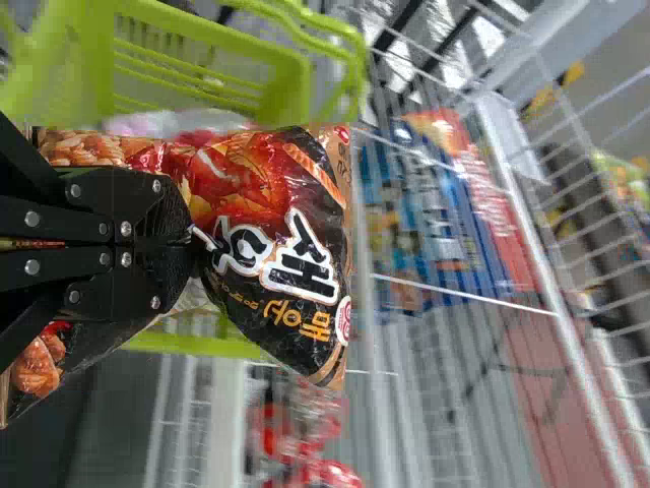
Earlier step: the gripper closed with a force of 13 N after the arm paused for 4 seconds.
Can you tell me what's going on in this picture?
A black gripper is holding a shiny snack bag with Korean writing in front of a bright green plastic basket, with wire racks and other colorful packages around it.
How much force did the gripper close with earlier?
13 N
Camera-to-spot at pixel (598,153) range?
1330 millimeters
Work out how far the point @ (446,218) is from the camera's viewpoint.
483 millimeters
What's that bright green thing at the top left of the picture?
A plastic basket
